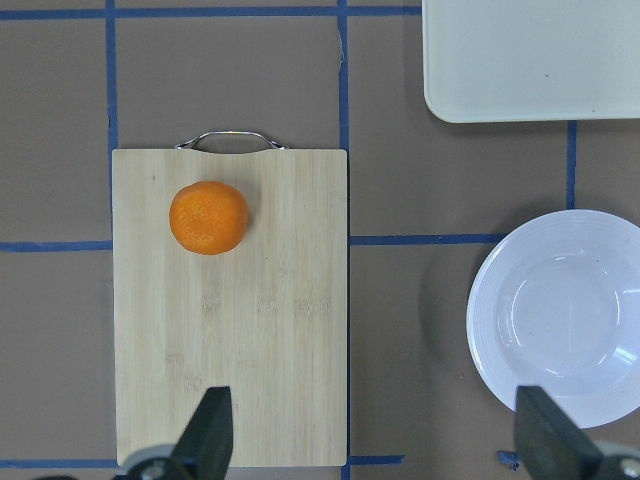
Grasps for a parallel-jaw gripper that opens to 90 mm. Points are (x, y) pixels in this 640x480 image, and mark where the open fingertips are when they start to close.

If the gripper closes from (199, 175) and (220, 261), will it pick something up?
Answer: Yes

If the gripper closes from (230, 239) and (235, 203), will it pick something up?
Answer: No

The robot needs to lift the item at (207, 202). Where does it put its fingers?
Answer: [[210, 263], [212, 171]]

